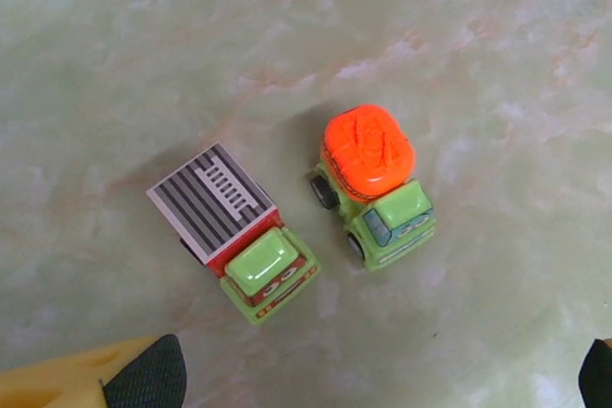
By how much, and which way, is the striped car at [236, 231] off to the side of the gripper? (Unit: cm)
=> left: 4.3
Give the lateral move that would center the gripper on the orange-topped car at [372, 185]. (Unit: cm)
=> left: 0.5
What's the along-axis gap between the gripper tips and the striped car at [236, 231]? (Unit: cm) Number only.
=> 4.6
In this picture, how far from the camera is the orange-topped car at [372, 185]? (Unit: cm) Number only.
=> 15.4
